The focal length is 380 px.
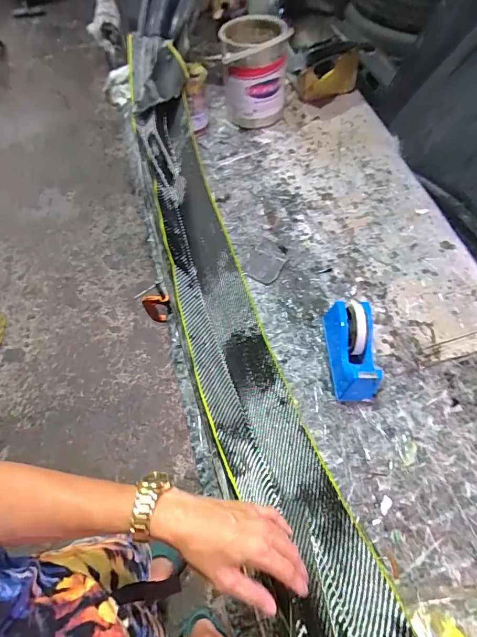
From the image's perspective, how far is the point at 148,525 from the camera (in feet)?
1.194

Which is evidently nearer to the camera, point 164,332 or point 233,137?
point 233,137

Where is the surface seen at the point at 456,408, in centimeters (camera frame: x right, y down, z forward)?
(36.2, 15.0, 63.8)

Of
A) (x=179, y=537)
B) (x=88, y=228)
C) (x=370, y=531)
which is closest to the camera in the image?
(x=179, y=537)

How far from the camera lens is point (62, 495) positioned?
0.375 m

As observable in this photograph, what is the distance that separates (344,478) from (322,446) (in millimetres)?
57

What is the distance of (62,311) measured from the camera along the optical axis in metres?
1.762

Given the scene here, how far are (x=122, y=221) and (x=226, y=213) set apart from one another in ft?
4.058

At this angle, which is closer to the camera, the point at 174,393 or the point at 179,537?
the point at 179,537

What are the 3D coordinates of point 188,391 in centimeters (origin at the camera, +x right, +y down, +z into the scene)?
(-8.7, 12.8, 67.4)

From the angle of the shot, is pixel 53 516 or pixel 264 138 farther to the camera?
pixel 264 138

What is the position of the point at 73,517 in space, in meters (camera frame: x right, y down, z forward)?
(-0.159, 0.191, 0.369)

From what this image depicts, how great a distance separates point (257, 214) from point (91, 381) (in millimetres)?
1053

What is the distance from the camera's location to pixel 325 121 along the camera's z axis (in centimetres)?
104.2

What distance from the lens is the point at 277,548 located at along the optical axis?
0.374 meters

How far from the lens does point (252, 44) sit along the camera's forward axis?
2.785ft

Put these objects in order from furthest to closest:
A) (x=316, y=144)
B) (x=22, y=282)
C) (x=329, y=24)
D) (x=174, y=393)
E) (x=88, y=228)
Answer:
(x=88, y=228) > (x=22, y=282) > (x=174, y=393) > (x=329, y=24) > (x=316, y=144)

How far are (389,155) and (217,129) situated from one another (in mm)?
475

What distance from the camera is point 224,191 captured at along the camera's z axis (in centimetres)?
93.2

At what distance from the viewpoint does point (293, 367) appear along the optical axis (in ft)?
2.265

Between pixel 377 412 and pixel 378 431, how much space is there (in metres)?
0.030

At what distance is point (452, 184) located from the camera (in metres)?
1.504

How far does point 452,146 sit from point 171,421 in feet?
4.974
